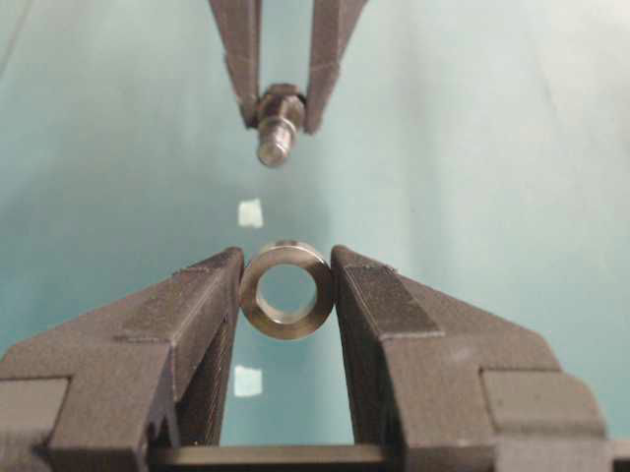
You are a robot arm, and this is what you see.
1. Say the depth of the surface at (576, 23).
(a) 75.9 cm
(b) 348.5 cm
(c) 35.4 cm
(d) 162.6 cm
c
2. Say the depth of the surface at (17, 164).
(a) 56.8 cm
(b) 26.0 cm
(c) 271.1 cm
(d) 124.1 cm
b
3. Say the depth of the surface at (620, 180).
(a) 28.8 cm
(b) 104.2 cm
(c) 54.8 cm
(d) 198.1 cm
a
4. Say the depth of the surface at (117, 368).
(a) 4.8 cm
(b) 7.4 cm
b
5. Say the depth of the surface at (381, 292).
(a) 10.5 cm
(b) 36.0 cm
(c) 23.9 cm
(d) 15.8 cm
a
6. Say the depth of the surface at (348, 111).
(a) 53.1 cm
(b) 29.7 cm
b
